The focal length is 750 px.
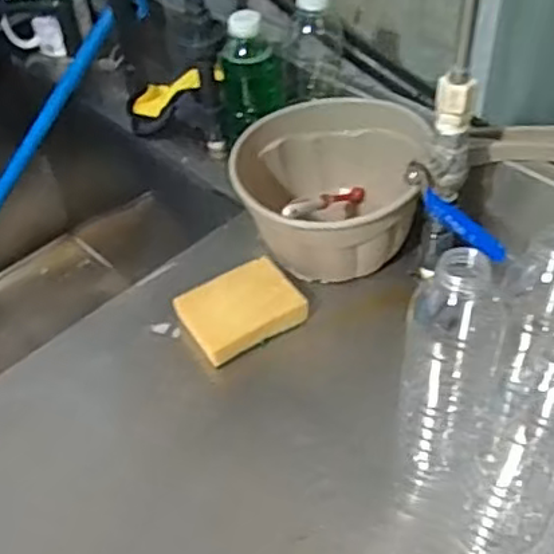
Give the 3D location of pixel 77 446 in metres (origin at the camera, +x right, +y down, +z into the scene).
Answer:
(-0.168, 0.142, 0.622)

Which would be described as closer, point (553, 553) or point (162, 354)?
point (553, 553)

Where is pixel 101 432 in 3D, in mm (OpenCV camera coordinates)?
(-149, 132, 629)

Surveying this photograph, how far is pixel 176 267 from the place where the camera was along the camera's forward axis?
0.738 metres

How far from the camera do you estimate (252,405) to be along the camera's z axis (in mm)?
633

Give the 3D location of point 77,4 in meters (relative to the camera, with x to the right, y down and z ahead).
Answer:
(-0.277, -0.377, 1.049)

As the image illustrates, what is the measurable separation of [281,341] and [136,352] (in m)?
0.133

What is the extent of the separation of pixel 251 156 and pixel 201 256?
0.109 metres

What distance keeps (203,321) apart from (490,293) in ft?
0.919

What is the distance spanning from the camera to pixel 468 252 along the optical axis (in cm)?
44.8

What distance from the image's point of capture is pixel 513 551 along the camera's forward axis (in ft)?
1.737

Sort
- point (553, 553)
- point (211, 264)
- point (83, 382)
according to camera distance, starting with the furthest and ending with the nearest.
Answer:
point (211, 264) → point (83, 382) → point (553, 553)

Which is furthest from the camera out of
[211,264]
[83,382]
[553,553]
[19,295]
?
[19,295]

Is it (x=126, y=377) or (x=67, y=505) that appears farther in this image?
(x=126, y=377)

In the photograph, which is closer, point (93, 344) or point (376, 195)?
point (93, 344)

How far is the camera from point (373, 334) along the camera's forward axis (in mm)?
665

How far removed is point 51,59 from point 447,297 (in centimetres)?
83.9

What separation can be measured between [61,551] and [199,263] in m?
0.302

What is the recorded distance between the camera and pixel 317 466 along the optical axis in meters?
0.593

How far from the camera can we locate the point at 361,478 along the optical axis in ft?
1.909

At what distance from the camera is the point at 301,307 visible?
0.681m

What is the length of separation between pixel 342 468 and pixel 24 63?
80.4 cm

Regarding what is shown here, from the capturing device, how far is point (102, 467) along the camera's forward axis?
61.0cm
